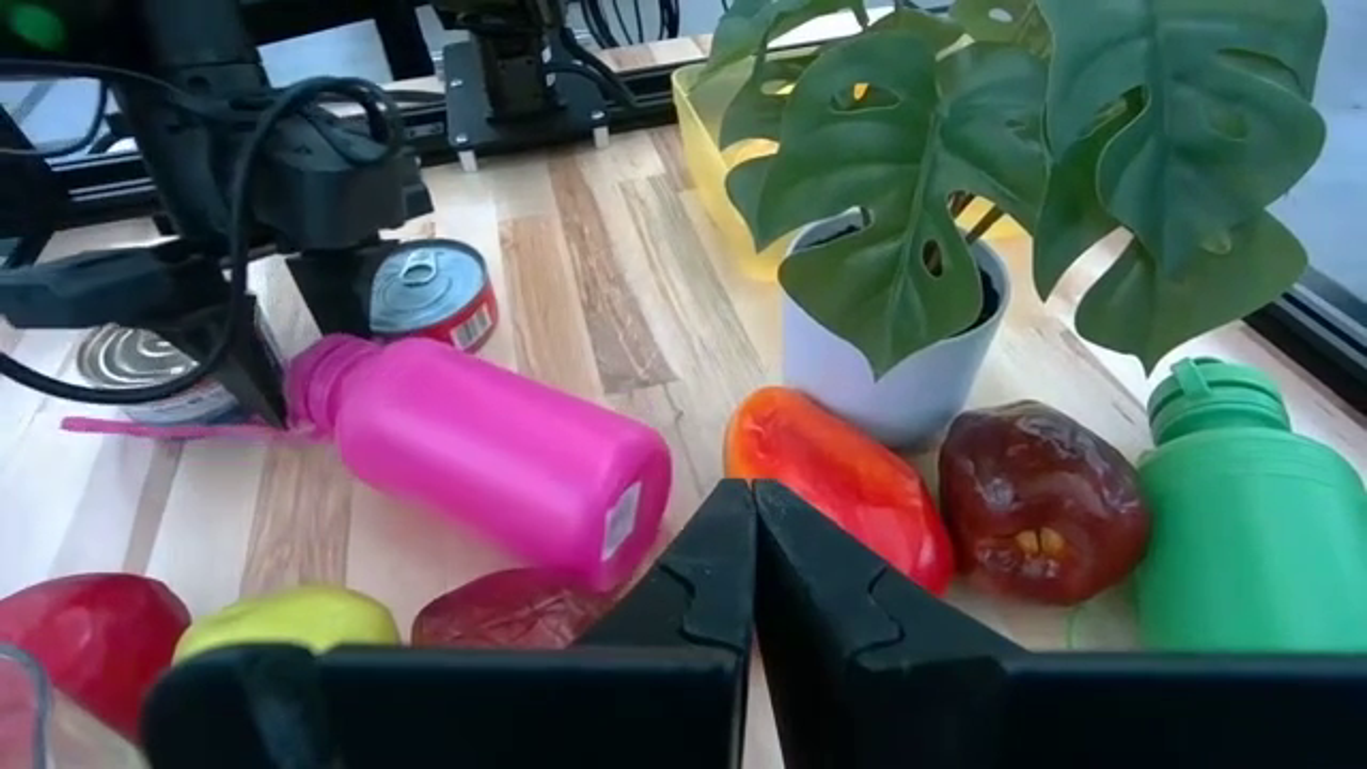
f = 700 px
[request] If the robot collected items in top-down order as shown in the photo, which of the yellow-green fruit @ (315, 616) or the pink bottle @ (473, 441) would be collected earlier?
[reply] the pink bottle
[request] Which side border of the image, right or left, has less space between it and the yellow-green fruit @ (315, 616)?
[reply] left
